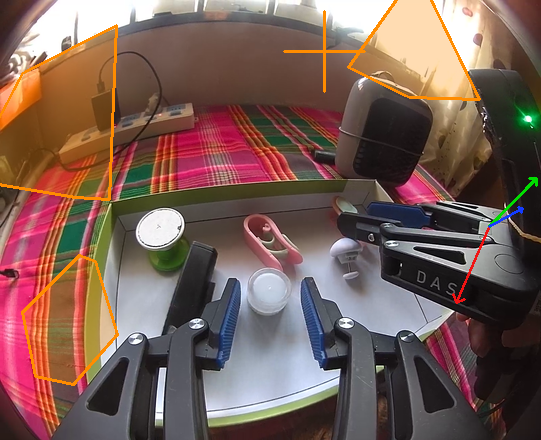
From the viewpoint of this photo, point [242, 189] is 6.1 inches away.
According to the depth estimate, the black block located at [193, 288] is 4.1 inches from the camera.
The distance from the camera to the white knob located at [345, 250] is 5.7 inches.
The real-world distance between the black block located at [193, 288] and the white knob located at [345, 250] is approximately 4.2 inches.
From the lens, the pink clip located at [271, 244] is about 5.8 inches away.
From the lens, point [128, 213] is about 5.3 inches away.
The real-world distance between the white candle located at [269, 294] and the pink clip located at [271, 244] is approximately 1.6 inches.
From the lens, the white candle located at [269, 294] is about 4.7 inches away.
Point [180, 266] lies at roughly 5.4 inches from the camera.
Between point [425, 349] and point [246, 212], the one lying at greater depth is point [246, 212].
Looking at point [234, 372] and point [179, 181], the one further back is point [179, 181].
